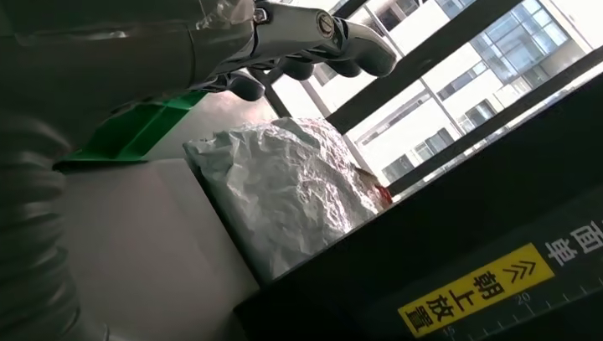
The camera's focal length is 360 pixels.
Query: Determine whether the spot at <467, 131> or the spot at <403, 328> is closer to the camera. Return JSON.
Result: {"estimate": "spot at <403, 328>"}
Query: Determine whether the spot at <404, 334> or the spot at <584, 169> is closer to the camera. Return JSON.
Result: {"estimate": "spot at <584, 169>"}
Query: Determine whether the spot at <275, 235> or the spot at <428, 112> is closer to the camera. Return JSON.
Result: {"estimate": "spot at <275, 235>"}
Query: What's the distance to the spot at <306, 225> from the camera position? Use centimetres. Return JSON.
Result: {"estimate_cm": 38.4}
